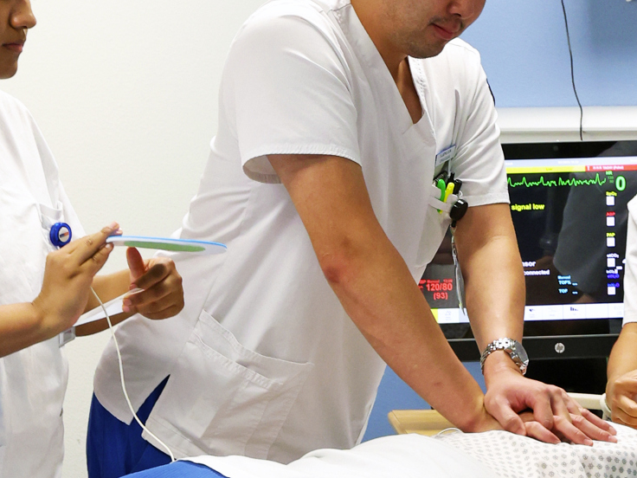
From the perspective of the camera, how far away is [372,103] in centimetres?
121

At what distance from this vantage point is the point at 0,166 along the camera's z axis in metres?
1.40

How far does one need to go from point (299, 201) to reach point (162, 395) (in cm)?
37

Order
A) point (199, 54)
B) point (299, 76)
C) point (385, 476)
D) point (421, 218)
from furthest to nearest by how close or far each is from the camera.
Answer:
point (199, 54) → point (421, 218) → point (299, 76) → point (385, 476)

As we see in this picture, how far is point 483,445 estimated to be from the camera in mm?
1015

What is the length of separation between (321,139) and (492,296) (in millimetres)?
406

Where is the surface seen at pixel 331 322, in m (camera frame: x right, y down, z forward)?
(0.02, 0.10, 1.28)

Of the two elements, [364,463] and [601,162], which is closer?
[364,463]

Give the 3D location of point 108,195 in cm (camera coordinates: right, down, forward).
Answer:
(-49, -10, 258)

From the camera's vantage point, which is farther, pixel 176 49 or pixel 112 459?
pixel 176 49

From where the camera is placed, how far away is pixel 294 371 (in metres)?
1.27

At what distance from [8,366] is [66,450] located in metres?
1.36

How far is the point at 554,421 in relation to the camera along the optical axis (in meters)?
1.09

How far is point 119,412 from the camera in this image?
136 cm

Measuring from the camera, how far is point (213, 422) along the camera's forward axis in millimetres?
1284

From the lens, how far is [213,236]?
4.24 feet

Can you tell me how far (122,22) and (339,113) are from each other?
164 centimetres

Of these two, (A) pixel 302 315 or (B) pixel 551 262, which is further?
(B) pixel 551 262

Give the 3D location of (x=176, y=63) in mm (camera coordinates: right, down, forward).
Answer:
(-362, -460, 2798)

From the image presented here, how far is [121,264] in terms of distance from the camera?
8.93 feet

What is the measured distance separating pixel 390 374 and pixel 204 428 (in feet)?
6.05

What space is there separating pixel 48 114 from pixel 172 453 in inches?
51.8

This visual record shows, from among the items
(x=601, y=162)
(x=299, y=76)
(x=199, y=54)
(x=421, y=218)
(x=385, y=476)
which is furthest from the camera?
(x=199, y=54)
